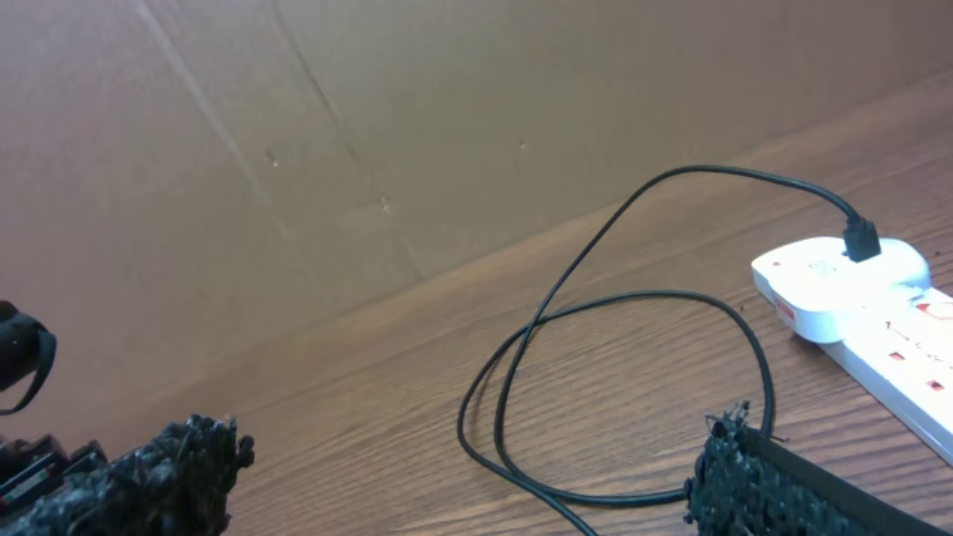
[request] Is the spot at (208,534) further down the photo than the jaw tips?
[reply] Yes
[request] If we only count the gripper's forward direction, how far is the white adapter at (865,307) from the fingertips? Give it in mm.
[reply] 156 millimeters
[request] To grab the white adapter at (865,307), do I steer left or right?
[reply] Right
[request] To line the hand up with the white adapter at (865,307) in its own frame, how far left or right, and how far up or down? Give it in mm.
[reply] Right by 212 millimeters, down by 56 millimeters
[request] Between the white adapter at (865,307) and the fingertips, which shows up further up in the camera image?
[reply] The white adapter at (865,307)
